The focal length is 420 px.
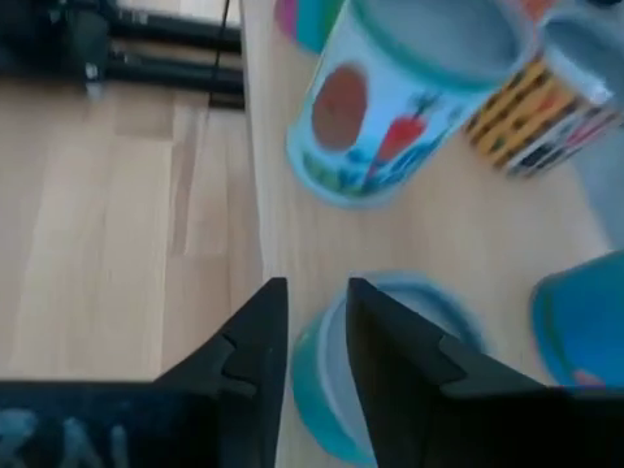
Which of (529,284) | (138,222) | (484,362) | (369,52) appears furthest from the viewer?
(138,222)

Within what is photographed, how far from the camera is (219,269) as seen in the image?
0.32m

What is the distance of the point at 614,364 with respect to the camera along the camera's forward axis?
0.567 ft

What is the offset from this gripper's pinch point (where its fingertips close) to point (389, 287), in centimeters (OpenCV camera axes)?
(2.6, 0.1, 3.8)

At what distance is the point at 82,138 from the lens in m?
0.32

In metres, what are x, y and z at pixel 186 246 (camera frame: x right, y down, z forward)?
(-0.097, 0.009, 0.315)

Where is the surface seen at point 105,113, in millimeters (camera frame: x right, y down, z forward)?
(-177, -103, 340)

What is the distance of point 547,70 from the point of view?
201 mm

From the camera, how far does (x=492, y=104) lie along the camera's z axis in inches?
9.03

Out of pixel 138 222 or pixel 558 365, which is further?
pixel 138 222

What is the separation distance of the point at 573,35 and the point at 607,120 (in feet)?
0.15

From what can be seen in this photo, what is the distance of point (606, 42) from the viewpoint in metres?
0.22

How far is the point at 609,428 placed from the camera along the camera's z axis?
0.118 feet

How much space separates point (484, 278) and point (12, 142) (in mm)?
343

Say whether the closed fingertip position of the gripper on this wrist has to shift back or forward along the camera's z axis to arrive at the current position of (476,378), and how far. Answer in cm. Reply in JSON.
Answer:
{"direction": "back", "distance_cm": 4.7}

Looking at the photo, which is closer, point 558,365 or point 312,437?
point 312,437

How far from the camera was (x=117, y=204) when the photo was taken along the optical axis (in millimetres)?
311

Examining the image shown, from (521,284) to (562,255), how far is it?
0.04m

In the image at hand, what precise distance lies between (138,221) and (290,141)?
17.2 cm

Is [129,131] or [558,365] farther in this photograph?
[129,131]

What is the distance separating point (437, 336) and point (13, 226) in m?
0.31

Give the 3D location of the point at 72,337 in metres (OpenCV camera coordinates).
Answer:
(-0.159, 0.069, 0.262)

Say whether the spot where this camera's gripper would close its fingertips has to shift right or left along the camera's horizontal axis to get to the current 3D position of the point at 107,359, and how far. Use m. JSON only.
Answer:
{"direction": "left", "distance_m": 0.135}

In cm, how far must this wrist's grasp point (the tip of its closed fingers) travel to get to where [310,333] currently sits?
4.6

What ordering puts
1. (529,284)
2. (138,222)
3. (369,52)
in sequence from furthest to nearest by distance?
1. (138,222)
2. (529,284)
3. (369,52)

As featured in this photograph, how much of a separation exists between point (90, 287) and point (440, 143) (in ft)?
0.80

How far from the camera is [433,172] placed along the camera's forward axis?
0.23 m
